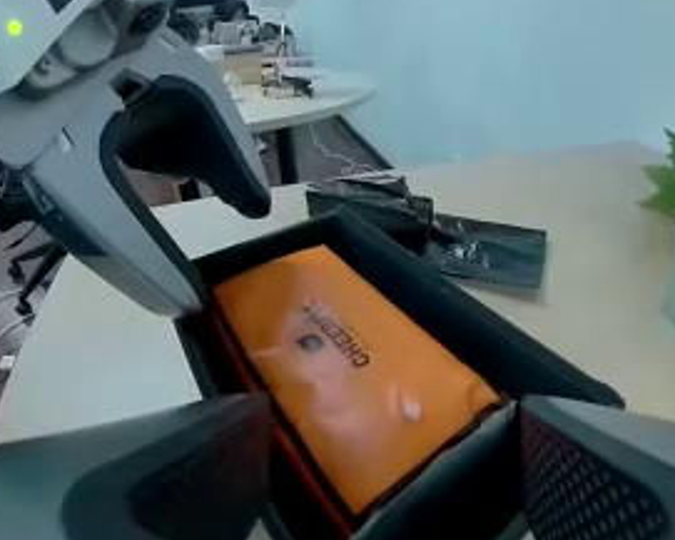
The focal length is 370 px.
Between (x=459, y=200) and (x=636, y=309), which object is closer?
(x=636, y=309)

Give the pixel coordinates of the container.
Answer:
(442,538)

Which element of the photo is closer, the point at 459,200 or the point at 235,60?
the point at 459,200

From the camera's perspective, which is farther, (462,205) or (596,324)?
(462,205)

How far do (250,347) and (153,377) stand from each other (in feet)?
0.490

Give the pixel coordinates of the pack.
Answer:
(354,359)

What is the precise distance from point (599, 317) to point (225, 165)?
30.1 centimetres

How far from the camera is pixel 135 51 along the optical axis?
133 millimetres

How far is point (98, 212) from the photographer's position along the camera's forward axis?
122mm

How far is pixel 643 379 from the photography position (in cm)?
21.6

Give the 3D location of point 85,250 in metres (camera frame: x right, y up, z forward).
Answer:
(-0.093, 0.005, 0.128)

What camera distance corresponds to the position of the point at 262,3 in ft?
3.169

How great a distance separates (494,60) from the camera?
46.09 inches

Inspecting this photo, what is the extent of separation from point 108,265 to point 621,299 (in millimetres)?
366

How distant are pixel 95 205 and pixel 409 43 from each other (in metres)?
2.030

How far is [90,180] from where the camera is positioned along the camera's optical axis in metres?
0.120

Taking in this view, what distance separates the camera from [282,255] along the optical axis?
9.11 inches

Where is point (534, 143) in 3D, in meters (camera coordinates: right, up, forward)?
(0.656, 0.419, 1.096)

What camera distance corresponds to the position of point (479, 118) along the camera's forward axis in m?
1.355
